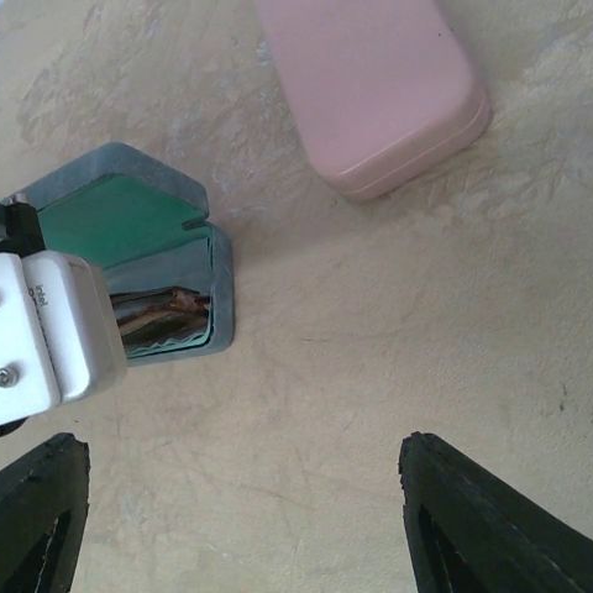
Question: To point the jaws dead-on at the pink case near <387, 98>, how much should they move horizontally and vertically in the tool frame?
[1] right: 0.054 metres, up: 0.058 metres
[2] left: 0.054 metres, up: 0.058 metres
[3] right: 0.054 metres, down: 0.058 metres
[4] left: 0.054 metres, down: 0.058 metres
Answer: 1

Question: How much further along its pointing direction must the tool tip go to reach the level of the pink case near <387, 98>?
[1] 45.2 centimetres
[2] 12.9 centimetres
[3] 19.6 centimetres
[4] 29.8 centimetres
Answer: 2

